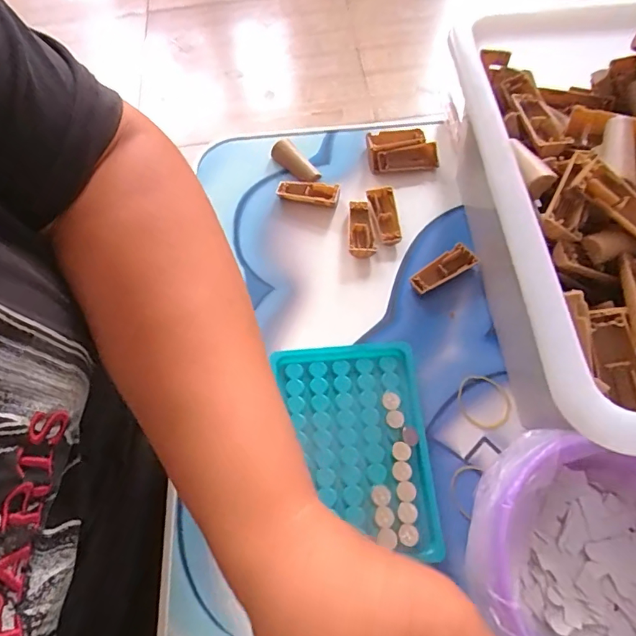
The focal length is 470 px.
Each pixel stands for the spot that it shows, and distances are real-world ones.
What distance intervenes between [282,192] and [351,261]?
0.084 m

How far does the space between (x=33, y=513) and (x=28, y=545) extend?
0.012 meters

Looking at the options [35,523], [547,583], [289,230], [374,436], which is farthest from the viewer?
[289,230]

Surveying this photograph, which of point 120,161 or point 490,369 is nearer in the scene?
point 120,161

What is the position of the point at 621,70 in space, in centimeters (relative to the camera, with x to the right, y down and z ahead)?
(21.0, -17.2, 32.8)

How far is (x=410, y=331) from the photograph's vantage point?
32.8cm

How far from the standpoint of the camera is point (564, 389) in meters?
0.188

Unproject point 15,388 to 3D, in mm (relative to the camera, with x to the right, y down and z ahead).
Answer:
(-115, 27, 181)

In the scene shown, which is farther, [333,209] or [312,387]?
[333,209]

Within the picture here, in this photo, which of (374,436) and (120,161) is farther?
(374,436)

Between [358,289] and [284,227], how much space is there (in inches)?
3.28

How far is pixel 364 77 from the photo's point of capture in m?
1.324

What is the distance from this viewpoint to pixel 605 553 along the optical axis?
0.217 m

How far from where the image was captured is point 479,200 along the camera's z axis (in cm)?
37.4

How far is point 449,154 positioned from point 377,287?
14.4 cm

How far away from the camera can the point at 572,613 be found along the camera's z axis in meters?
0.200

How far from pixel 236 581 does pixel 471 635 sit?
0.273 ft

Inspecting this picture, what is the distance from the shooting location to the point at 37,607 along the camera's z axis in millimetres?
180

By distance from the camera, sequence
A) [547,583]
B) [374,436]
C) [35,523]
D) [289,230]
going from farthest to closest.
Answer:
[289,230] → [374,436] → [547,583] → [35,523]

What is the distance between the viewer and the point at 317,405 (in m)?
0.306

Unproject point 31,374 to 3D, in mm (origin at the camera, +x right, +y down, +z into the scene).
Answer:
(-113, 22, 187)

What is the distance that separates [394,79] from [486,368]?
3.999 ft

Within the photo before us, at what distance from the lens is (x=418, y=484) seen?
27.7 cm
